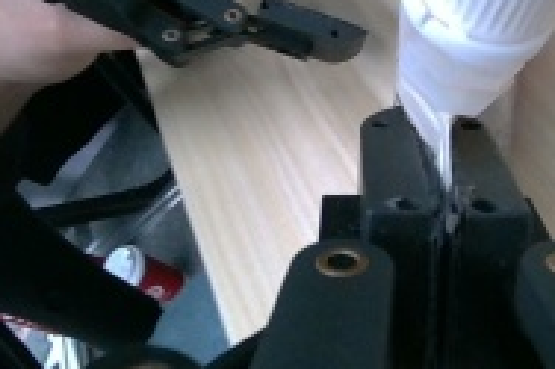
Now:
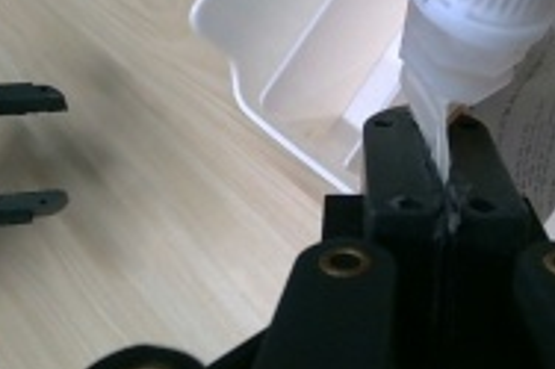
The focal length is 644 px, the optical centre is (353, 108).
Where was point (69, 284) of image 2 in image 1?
[282, 88]
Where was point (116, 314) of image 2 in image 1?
[337, 127]
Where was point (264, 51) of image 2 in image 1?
out of view
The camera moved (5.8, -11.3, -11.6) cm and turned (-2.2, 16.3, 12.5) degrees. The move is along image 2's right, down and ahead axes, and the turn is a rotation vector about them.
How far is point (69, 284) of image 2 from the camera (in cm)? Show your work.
In image 1: (282, 88)
Lens distortion: small
Corrected for the turn = (282, 88) rotated by (2.2, -16.3, -12.5) degrees = (80, 99)
Shift in y = 99 - 284 = -185 px
Pixels from centre = 99 - 108 = -9 px
Depth = (focal length * move down - pixels from centre * move ahead) / shift = (644 * (-11.3) - (-9) * (-11.6)) / (-185) = (-7277.2 - 104.4) / (-185) = -7381.6 / (-185) = 39.9 cm
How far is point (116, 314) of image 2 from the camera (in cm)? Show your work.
In image 1: (337, 127)
Lens distortion: small
Corrected for the turn = (337, 127) rotated by (2.2, -16.3, -12.5) degrees = (151, 126)
Shift in y = 126 - 314 = -188 px
Pixels from centre = 126 - 108 = 18 px
Depth = (focal length * move down - pixels from centre * move ahead) / shift = (644 * (-11.3) - 18 * (-11.6)) / (-188) = (-7277.2 - (-208.8)) / (-188) = -7068.4 / (-188) = 37.6 cm
